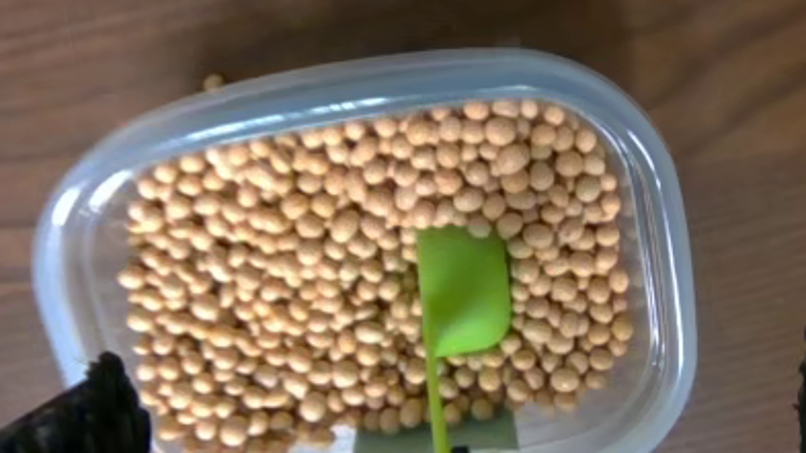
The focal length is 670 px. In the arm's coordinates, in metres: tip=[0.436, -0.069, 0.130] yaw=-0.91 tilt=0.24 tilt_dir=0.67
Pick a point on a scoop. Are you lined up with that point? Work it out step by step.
Scoop: pixel (462, 259)
Where the gripper would land: (450, 234)
Offset right in the picture ~ 0.004 m
Offset up in the picture ~ -0.007 m
Picture right, in the arm's axes = (cos(yaw), sin(yaw)) = (cos(-0.91), sin(-0.91)) = (0.614, -0.790)
Picture up, in the arm's axes = (-sin(yaw), cos(yaw)) = (0.790, 0.614)
Move = offset right * picture right + offset up * picture up = 0.004 * (0.614, -0.790) + (-0.007) * (0.790, 0.614) = (-0.003, -0.007) m
Target = tip + move = (0.436, -0.069) + (-0.003, -0.007) = (0.433, -0.076) m
Length of the move = sqrt((-0.003)**2 + (-0.007)**2) = 0.008 m
Lined up (within 0.02 m)? 0.008 < 0.02, so yes
